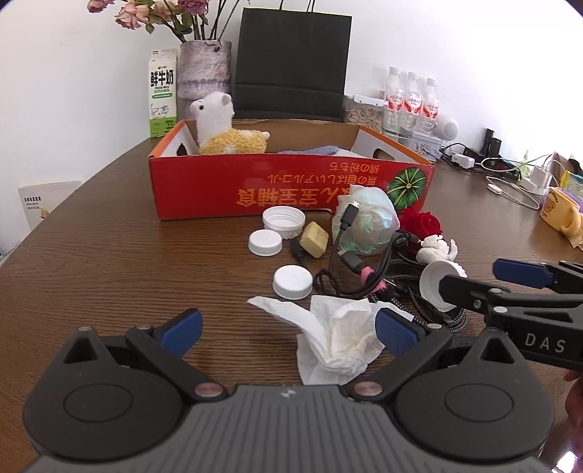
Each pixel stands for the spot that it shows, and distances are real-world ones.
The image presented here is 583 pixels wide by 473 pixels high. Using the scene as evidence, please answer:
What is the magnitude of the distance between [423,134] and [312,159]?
1.700 feet

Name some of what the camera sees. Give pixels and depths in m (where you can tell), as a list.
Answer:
- plush alpaca (226, 131): 0.371 m
- red cardboard box (204, 189): 0.256 m
- yellow mug (559, 215)
- crumpled tissue (335, 338): 0.140 m
- milk carton (163, 98): 0.546 m
- tan block (314, 239): 0.232 m

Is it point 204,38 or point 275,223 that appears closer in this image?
point 275,223

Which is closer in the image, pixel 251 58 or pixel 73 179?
pixel 251 58

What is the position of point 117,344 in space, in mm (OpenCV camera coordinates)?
(-62, 36, 79)

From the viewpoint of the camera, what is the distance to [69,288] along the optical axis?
0.17m

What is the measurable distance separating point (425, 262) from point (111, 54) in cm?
90.3

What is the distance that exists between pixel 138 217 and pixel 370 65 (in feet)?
2.25

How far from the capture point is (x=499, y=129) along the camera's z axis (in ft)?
2.25

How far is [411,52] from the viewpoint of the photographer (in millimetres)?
571

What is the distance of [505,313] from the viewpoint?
0.09 metres

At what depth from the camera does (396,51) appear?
57.4cm

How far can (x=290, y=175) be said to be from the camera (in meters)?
0.27

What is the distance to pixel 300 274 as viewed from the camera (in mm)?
204

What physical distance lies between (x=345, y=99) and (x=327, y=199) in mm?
412

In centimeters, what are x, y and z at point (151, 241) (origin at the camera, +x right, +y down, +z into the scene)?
(-13.2, -0.2, 23.8)

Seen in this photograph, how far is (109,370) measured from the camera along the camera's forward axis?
0.06m

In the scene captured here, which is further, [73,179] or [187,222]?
[73,179]
